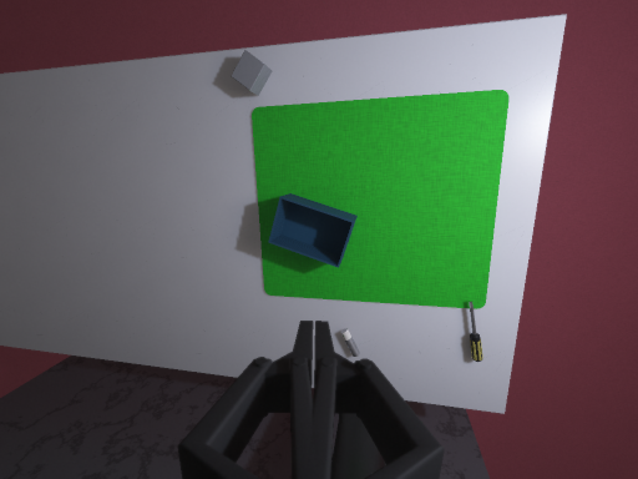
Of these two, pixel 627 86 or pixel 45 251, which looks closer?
pixel 45 251

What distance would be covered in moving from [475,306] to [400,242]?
0.15 metres

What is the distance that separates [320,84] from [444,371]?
50.9 cm

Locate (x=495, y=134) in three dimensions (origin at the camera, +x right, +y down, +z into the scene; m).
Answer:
(0.244, -0.146, 0.409)

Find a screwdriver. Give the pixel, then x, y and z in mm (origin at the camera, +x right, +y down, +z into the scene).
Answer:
(475, 338), at (246, 156, 466)

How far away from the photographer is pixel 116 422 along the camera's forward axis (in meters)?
0.73

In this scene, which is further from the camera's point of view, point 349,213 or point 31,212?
point 31,212

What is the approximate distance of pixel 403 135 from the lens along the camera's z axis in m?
0.43

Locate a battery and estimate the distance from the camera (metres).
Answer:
[350, 342], 0.517 metres

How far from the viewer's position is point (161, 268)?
579mm

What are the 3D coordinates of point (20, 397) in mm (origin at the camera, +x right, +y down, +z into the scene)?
(-826, 436, 819)

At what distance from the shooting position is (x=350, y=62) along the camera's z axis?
42.8cm

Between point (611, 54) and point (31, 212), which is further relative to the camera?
point (611, 54)

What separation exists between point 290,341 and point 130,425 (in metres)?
0.51

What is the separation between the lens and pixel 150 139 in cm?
52.0

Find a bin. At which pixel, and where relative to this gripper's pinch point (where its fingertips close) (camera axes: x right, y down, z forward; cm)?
(312,228), offset (-0.9, -6.8, 33.8)

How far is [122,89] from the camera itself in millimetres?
508

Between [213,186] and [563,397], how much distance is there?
1.54 metres

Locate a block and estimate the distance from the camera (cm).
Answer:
[251,72], 42.8 cm

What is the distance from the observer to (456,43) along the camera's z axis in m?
0.40

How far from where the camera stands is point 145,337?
0.63 meters
